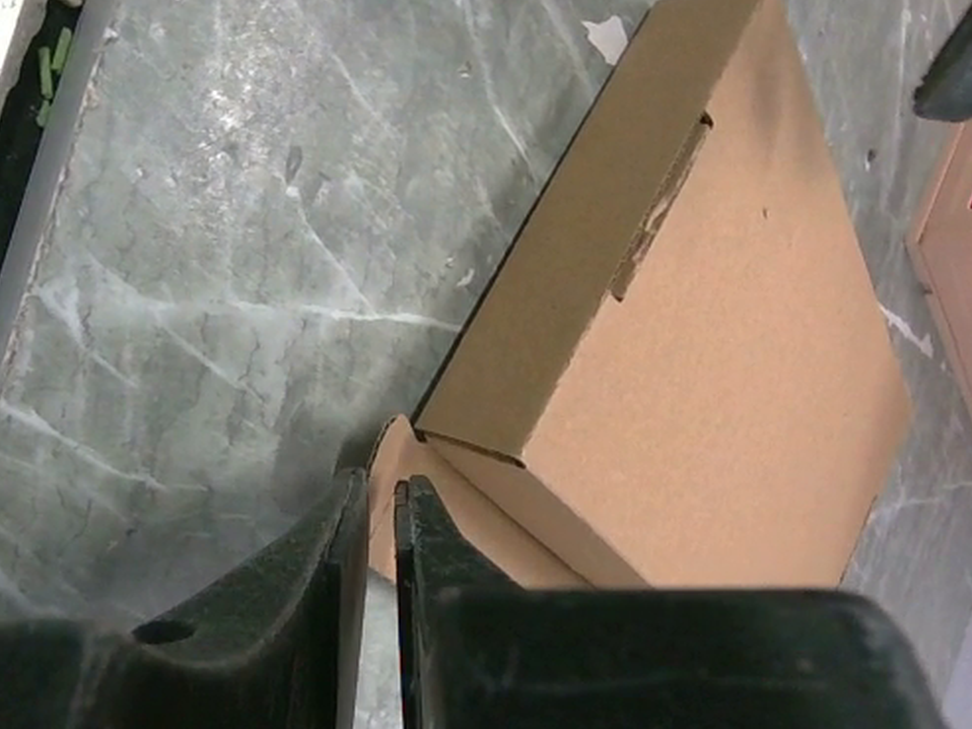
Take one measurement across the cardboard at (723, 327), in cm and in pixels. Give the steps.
Real size ≈ 13.2 cm
Opposite edges: (584, 576), (825, 146)
Apparent size = √((825 − 584)² + (576 − 146)²) = 493 px
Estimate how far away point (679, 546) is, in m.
0.196
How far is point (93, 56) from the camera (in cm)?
11.9
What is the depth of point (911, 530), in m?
0.448
